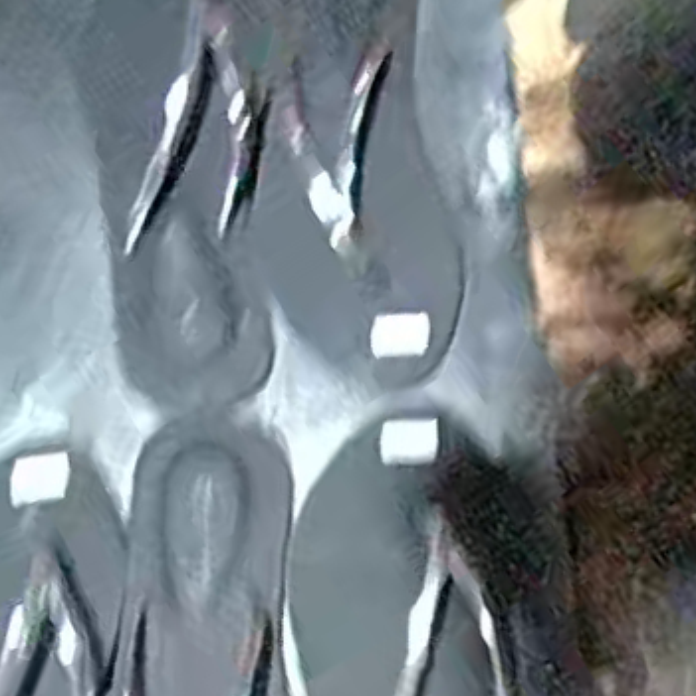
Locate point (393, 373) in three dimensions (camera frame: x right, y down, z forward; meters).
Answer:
(0.021, 0.012, 0.551)

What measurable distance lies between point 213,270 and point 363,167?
0.288ft

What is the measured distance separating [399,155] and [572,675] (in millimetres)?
251

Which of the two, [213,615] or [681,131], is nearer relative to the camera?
[213,615]

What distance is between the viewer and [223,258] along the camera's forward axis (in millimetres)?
554

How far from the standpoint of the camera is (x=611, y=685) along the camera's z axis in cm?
54.0

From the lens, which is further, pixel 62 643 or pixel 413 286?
pixel 413 286

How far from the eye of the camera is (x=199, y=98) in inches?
21.56

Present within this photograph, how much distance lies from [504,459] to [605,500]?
0.168 feet

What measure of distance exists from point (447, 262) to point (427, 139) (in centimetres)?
6.2

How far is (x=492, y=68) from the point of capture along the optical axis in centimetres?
59.5

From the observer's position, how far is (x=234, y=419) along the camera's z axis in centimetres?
55.3

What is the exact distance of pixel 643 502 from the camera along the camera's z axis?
563 mm

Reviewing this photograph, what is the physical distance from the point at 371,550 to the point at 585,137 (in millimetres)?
227

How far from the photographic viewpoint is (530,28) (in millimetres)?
597

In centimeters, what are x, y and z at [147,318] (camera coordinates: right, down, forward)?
(-9.4, -1.4, 55.4)

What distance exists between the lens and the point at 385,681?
0.533 meters

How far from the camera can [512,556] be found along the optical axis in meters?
0.545

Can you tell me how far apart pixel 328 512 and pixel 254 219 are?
0.140m

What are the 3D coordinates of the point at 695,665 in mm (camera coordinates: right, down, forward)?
(155, 141, 548)
